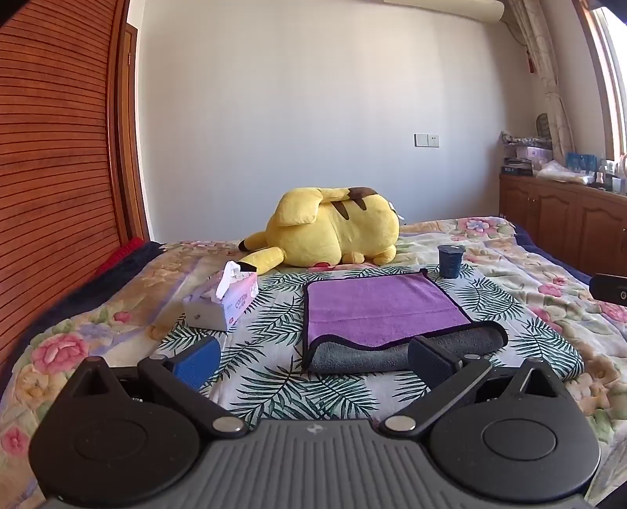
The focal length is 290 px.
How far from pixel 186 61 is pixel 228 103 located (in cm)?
47.5

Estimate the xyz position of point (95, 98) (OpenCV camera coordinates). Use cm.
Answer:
(-69.9, -54.5, 59.5)

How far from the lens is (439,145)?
165.9 cm

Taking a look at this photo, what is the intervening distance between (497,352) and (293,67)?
72.01 inches

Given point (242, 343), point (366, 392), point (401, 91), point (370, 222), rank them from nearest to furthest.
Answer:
1. point (366, 392)
2. point (242, 343)
3. point (370, 222)
4. point (401, 91)

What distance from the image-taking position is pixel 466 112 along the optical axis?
156.3 cm

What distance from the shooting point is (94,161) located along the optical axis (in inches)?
25.85

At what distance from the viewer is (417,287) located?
0.584m

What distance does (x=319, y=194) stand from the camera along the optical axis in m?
0.803

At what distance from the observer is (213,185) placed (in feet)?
5.723

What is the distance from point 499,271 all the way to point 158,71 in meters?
2.214

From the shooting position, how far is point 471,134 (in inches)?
63.65

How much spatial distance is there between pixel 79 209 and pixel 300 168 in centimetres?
133.6

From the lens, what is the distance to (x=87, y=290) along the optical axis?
0.566 metres

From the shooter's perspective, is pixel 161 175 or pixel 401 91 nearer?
pixel 401 91

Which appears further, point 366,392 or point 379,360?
point 379,360

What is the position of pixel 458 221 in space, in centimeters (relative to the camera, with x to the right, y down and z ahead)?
(58.2, -20.3, 108.7)

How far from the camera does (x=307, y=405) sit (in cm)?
30.5

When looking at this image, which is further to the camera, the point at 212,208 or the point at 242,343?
the point at 212,208

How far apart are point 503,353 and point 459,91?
1.894 metres

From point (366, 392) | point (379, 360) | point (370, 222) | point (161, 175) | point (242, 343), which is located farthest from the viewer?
point (161, 175)

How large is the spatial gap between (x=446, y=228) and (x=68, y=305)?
1.243m

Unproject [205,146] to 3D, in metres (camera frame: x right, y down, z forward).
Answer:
(-0.707, -0.798, 1.649)
